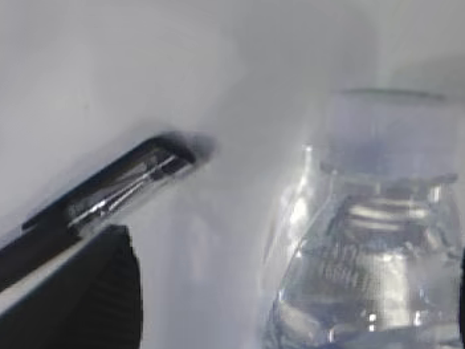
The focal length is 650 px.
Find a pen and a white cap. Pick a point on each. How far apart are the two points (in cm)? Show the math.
Pen: at (162, 159), depth: about 18.0 cm
White cap: at (379, 133), depth: about 14.8 cm
Difference across the image: about 5.7 cm
Depth difference = 18.0 - 14.8 = 3.2 cm
Total distance = sqrt(difference across the image^2 + depth difference^2) = sqrt(5.7^2 + 3.2^2) = 6.5 cm
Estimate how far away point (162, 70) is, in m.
0.18
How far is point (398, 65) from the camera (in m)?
0.18
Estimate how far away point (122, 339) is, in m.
0.11
